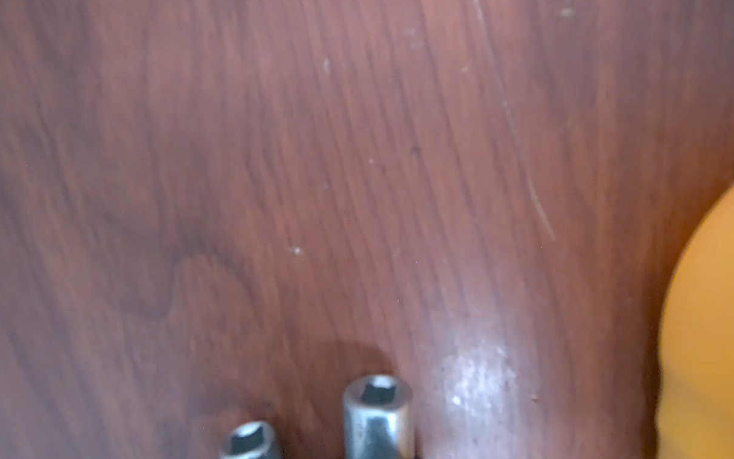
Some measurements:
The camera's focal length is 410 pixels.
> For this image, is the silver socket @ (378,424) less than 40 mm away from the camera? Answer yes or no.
no
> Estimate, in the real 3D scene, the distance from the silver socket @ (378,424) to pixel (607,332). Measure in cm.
5.8 cm
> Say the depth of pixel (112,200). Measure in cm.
8.3 cm
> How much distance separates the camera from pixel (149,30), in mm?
78 mm
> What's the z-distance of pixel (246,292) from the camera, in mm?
87 mm
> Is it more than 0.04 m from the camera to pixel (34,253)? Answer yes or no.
yes
